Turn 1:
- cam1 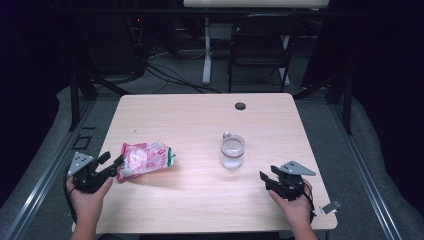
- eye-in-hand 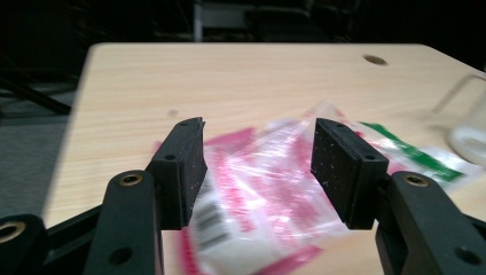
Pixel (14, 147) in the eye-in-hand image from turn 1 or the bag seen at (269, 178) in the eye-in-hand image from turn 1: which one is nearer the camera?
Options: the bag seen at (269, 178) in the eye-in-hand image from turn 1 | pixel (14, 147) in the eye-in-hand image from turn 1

the bag seen at (269, 178) in the eye-in-hand image from turn 1

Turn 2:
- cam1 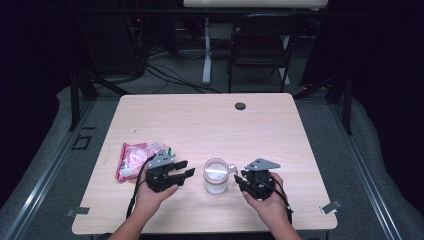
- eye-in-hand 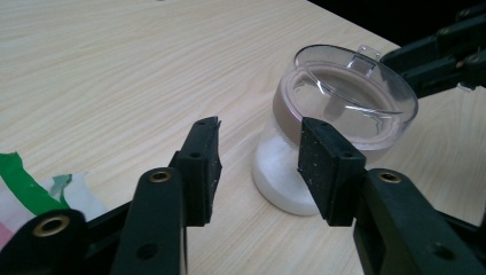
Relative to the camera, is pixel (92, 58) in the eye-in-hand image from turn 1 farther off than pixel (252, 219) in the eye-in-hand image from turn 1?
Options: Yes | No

Yes

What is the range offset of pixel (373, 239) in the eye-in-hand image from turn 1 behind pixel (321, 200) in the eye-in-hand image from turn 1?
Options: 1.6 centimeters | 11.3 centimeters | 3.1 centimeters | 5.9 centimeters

3.1 centimeters

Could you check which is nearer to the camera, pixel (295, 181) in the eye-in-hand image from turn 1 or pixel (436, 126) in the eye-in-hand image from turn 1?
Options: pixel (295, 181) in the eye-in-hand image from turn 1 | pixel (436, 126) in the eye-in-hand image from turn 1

pixel (295, 181) in the eye-in-hand image from turn 1

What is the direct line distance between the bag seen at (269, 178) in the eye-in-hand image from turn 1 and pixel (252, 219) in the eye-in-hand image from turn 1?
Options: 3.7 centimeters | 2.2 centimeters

3.7 centimeters

